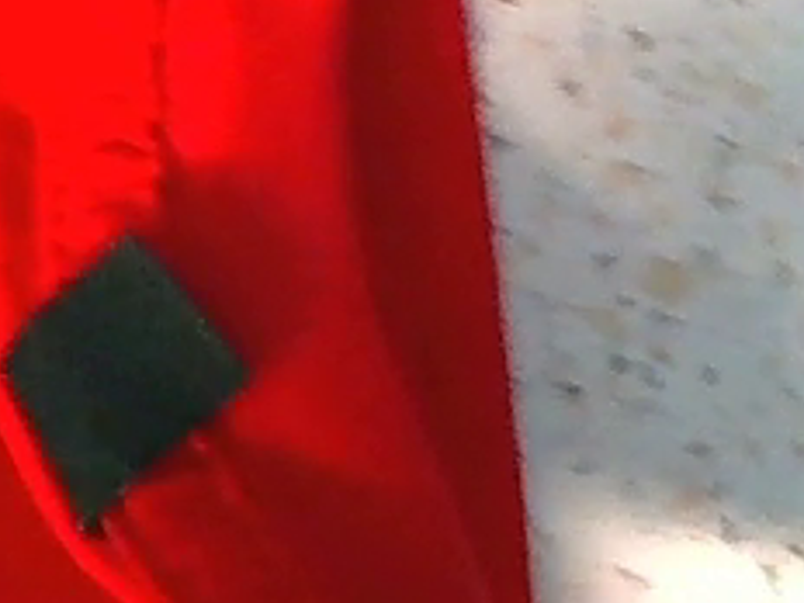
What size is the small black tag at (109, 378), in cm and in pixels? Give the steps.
Actual span ~ 1.8 cm
Edges: (45, 306), (174, 451)
Apparent span = sqrt((174 - 45)**2 + (451 - 306)**2) = 194 px
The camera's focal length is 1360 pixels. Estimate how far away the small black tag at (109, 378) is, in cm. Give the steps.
Distance = focal length * actual span / apparent span = 1360 * 1.8 / 194 = 12.6 cm
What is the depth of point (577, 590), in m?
0.129
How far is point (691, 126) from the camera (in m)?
0.123
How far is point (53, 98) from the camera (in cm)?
12.7
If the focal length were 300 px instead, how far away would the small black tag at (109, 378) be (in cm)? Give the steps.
Distance = focal length * actual span / apparent span = 300 * 1.8 / 194 = 2.8 cm
